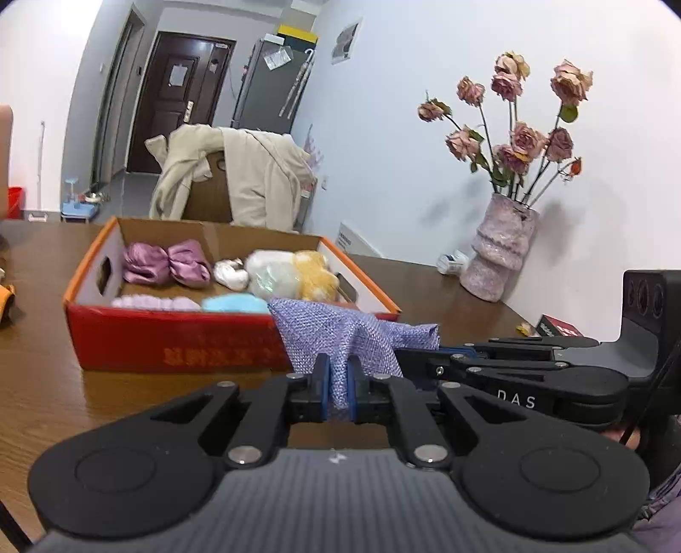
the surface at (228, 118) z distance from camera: 382.1 centimetres
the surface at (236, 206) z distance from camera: 100.3 centimetres
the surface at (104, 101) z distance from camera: 220.7 centimetres
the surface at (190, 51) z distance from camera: 311.2 centimetres
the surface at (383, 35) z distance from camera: 133.7 centimetres
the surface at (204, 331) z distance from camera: 24.3 centimetres
